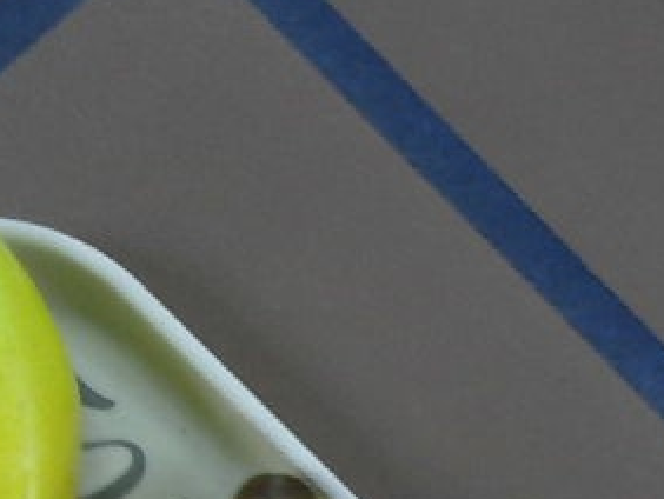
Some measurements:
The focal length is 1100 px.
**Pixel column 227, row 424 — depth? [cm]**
17.7

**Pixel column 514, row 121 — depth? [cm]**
19.4

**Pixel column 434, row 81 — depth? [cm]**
19.4

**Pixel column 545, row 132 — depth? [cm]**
19.4

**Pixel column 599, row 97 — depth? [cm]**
19.5

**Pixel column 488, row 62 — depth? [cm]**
19.5

